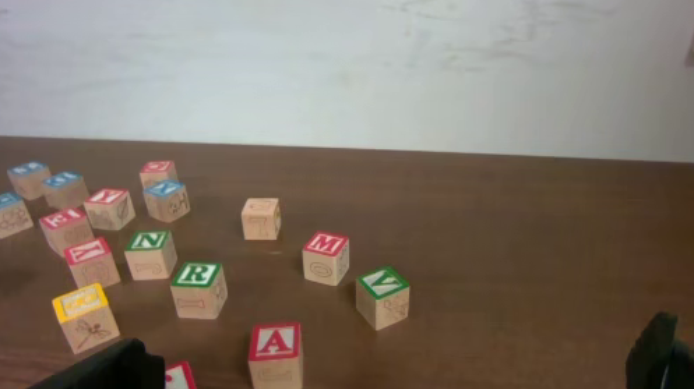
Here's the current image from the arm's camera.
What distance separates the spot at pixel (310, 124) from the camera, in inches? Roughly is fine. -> 24
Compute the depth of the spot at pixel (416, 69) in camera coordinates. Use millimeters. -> 567
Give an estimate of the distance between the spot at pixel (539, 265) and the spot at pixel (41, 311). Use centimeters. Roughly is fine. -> 41
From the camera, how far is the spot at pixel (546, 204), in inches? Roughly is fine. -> 19
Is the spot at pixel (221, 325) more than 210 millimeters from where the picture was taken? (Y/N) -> Y.
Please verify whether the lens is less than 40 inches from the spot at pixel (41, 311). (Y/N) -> Y.
